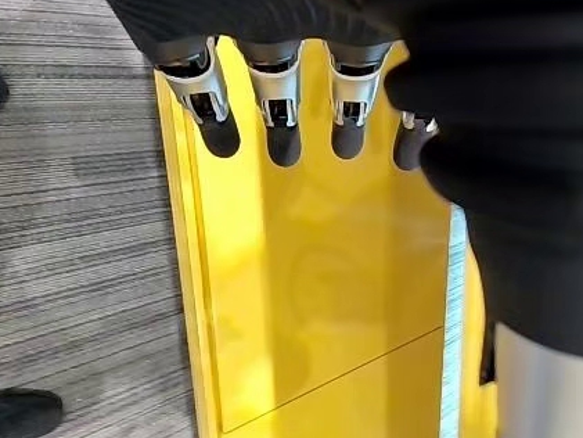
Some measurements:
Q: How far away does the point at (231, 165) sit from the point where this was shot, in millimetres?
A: 469 mm
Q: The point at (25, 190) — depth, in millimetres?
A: 551 mm
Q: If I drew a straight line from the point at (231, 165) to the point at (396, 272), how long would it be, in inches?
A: 11.7 in
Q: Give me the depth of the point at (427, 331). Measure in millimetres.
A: 685 mm
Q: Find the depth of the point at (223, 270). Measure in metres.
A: 0.479 m
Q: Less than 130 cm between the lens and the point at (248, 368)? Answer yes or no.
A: Yes
